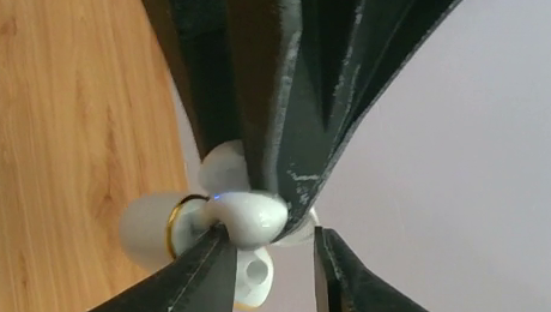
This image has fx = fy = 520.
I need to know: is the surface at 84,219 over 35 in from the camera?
No

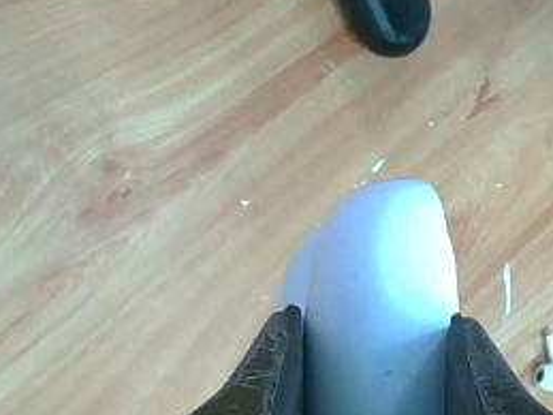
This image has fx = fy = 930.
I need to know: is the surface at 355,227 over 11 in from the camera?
No

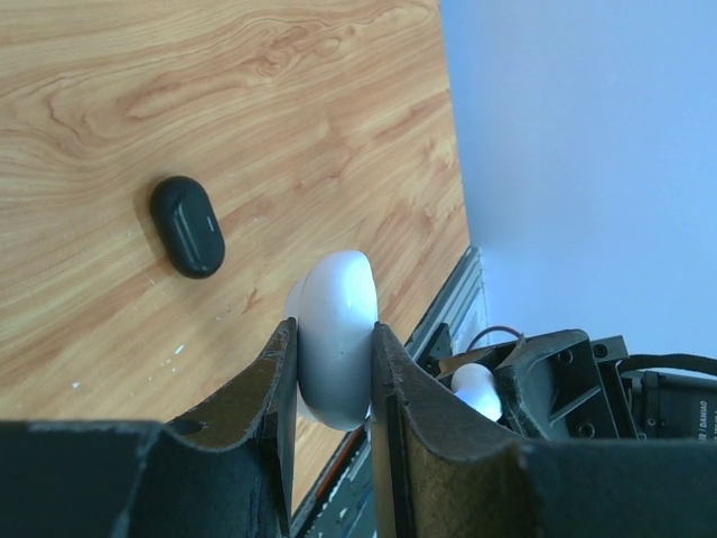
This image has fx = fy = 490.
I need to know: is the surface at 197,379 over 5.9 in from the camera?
Yes

